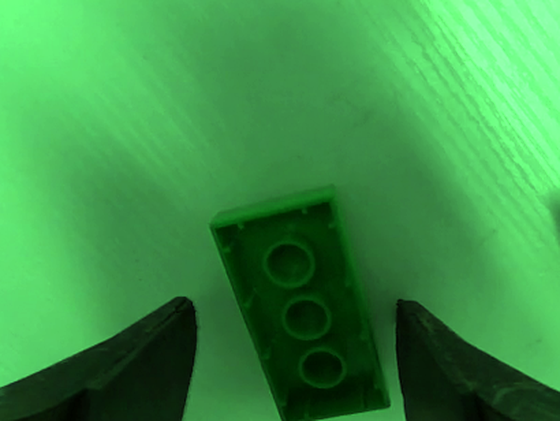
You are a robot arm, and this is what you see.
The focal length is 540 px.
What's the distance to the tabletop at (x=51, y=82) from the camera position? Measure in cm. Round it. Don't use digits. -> Fourteen centimetres.
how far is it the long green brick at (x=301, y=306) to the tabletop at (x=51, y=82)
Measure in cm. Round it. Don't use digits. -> Nine centimetres.
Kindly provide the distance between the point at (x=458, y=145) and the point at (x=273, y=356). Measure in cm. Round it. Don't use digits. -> Seven centimetres.
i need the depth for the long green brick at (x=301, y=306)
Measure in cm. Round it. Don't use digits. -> Fourteen centimetres.
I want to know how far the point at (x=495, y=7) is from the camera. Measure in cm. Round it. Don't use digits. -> Twelve centimetres.
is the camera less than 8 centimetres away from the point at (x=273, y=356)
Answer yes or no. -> No.
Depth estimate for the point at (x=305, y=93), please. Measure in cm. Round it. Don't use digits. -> Thirteen centimetres.
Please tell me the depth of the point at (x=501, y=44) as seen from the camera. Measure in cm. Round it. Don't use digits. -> Twelve centimetres.
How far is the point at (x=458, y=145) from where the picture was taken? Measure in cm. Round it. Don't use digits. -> Thirteen centimetres.
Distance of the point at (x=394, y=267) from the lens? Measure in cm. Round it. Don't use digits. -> Fourteen centimetres.
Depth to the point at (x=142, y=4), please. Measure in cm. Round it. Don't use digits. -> Thirteen centimetres.
